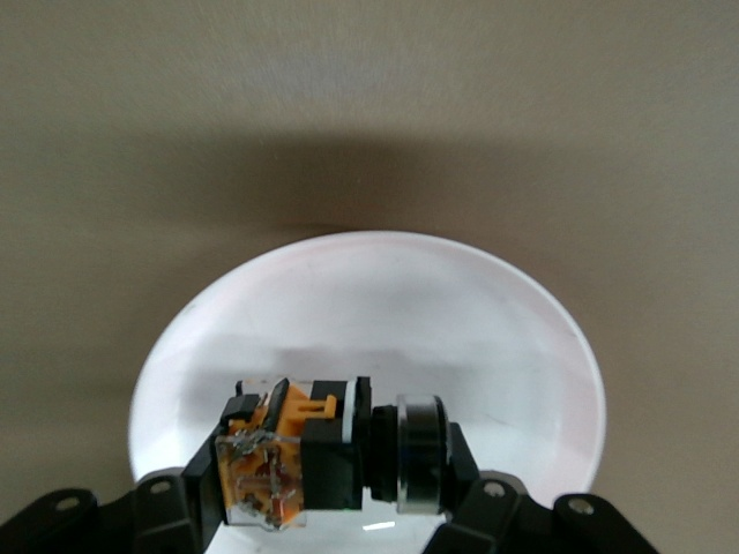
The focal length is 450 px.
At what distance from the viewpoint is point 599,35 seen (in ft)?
0.48

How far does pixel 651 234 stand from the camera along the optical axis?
6.74 inches

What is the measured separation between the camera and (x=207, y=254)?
0.16 m

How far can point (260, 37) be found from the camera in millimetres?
140

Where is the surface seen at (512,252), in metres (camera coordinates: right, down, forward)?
(0.053, -0.010, 0.170)

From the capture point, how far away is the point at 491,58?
0.15m

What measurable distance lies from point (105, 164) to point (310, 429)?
11.3 cm

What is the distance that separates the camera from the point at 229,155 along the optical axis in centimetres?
15.2

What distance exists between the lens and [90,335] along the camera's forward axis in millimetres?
171

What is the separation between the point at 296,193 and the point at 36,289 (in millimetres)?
103

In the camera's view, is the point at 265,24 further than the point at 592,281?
No

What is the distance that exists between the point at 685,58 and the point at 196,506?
0.21 meters

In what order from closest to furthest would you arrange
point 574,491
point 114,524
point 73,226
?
point 114,524
point 73,226
point 574,491

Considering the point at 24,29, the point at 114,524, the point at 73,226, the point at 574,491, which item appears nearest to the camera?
the point at 114,524

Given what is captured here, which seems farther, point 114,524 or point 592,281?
point 592,281

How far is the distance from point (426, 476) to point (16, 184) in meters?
0.16

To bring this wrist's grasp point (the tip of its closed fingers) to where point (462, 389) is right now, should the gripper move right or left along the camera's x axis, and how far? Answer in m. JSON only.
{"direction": "right", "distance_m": 0.048}

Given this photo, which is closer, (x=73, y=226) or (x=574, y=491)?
(x=73, y=226)

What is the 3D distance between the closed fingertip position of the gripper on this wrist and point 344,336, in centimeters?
3.9

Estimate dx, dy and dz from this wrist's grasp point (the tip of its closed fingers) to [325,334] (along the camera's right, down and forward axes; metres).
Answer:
(-0.008, -0.038, 0.010)

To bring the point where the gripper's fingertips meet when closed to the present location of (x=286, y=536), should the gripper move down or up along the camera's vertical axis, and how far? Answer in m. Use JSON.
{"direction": "down", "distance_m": 0.060}

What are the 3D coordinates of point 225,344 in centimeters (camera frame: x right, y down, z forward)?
(-5.6, 2.5, 17.1)

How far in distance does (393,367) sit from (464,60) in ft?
0.38

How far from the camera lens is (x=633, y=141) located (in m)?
0.16

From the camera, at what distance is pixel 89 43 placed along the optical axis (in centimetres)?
13.8

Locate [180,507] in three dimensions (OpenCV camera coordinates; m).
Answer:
(-0.045, 0.054, 0.105)

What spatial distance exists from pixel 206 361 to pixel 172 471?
0.179 feet
